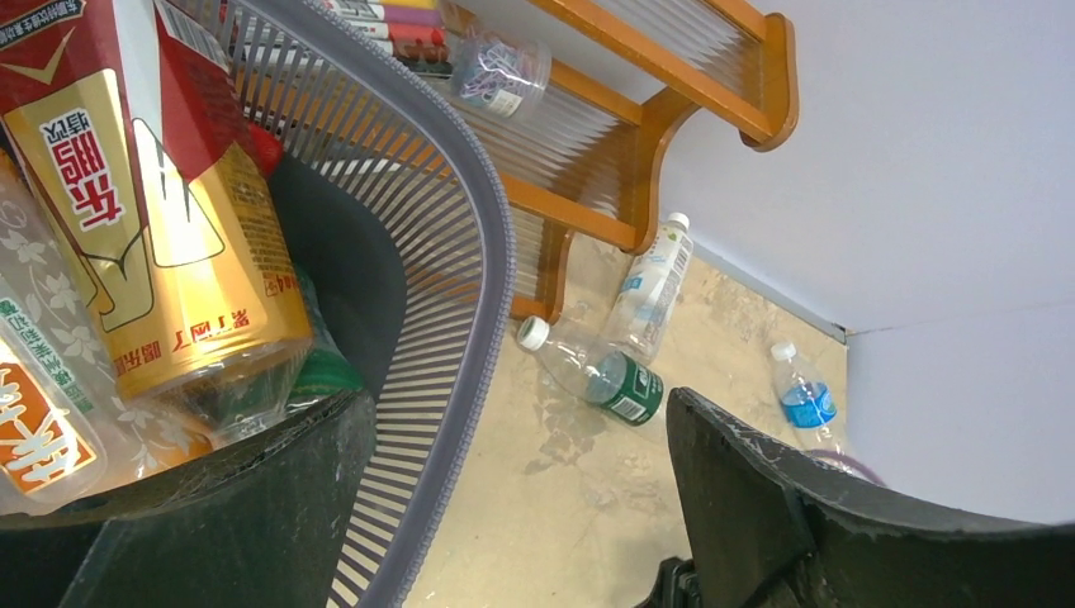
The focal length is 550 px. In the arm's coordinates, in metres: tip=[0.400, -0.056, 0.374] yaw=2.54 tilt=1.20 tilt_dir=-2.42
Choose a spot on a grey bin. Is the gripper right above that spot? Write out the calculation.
Grey bin: pixel (389, 203)
Spot straight below the gripper: (288, 442)
Offset right in the image ≈ 0.000 m
Offset up in the image ≈ 0.118 m
Image right, in the arm's axes = (cos(yaw), sin(yaw)) = (cos(2.54), sin(2.54)) = (-0.824, 0.566)
Image up, in the arm's axes = (-sin(yaw), cos(yaw)) = (-0.566, -0.824)
Move = offset right × image right + offset up × image up = 0.000 × (-0.824, 0.566) + 0.118 × (-0.566, -0.824) = (-0.067, -0.097) m
New position = tip + move = (0.400, -0.056) + (-0.067, -0.097) = (0.333, -0.153) m
Distance to move = √((-0.067)² + (-0.097)²) = 0.118 m
Lined up (within 0.02 m)? 0.118 ≥ 0.02, so no
